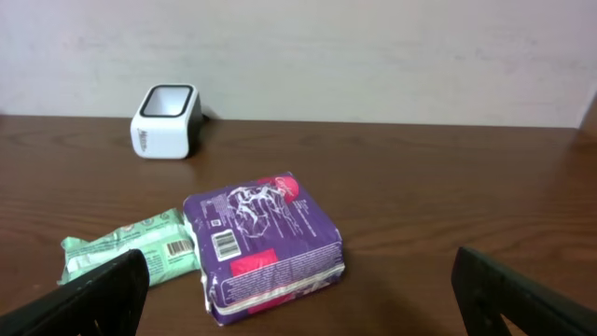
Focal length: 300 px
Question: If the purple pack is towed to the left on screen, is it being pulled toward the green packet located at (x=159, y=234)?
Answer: yes

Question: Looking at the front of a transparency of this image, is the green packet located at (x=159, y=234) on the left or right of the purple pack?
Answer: left

